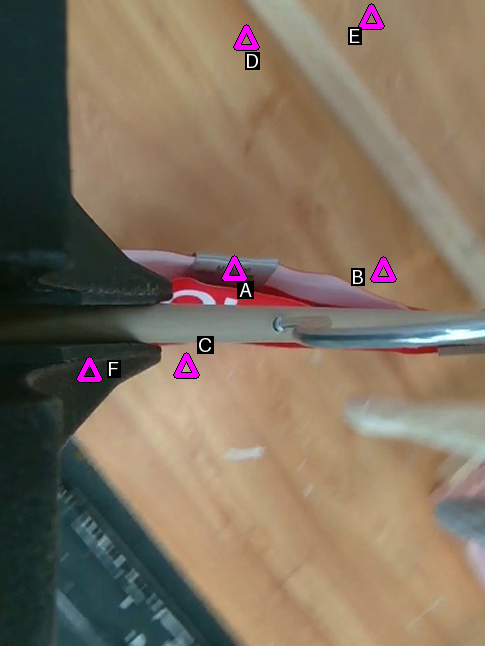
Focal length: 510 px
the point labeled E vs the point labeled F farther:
The point labeled E.
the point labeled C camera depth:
434 millimeters.
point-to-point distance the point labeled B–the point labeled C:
190 millimeters.
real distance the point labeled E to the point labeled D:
105 millimeters.
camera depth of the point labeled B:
452 millimeters.
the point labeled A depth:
195 millimeters.
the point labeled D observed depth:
404 millimeters.
